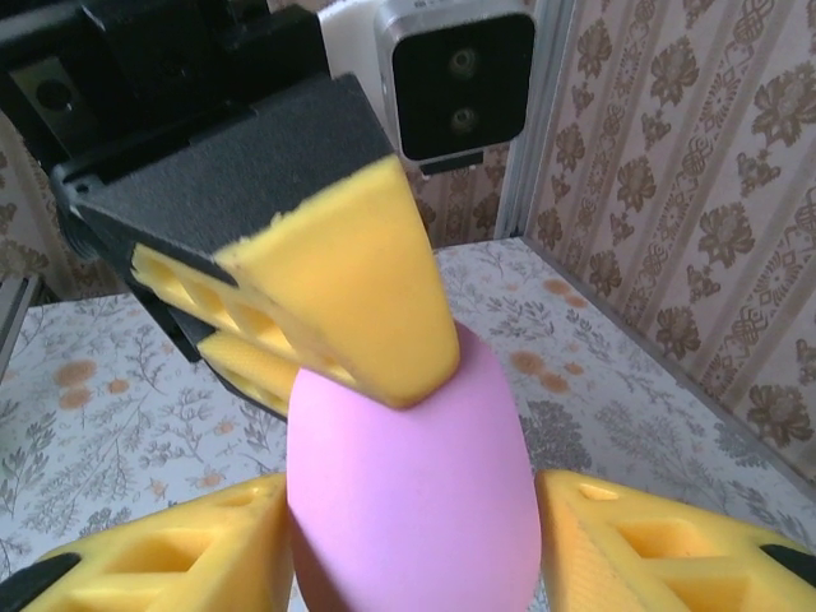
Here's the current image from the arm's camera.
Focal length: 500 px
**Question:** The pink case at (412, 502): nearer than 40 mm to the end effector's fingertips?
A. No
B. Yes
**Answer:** B

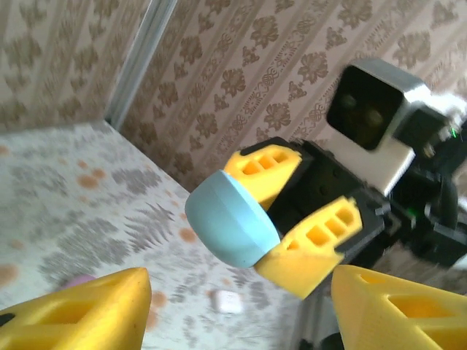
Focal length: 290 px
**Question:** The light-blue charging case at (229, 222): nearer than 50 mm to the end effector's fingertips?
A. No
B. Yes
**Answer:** B

